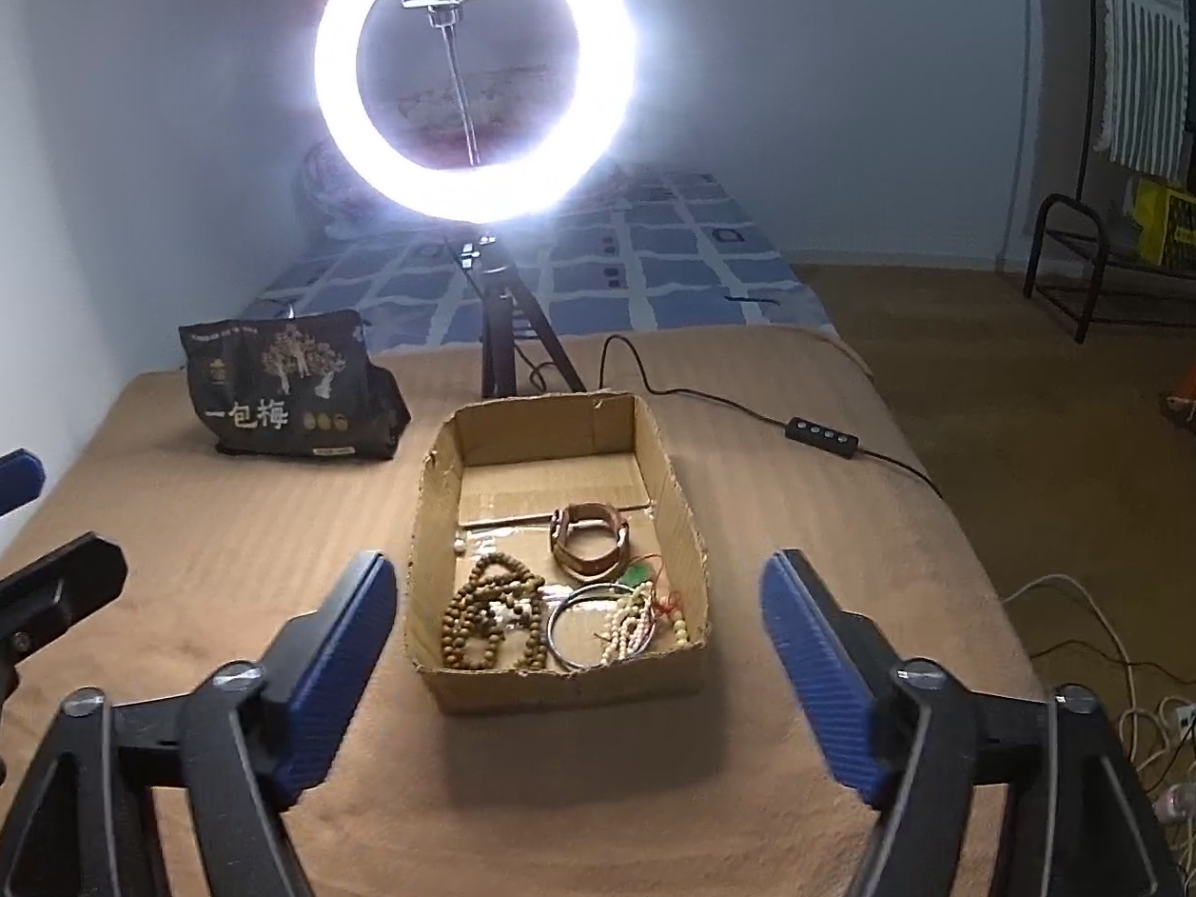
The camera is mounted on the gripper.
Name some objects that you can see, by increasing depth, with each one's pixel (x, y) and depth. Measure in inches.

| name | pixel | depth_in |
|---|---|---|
| brown bead bracelet | [500, 595] | 14.5 |
| brown leather belt | [568, 520] | 17.0 |
| black inline remote control | [845, 445] | 19.2 |
| cardboard box | [494, 473] | 19.8 |
| black snack bag | [303, 386] | 20.4 |

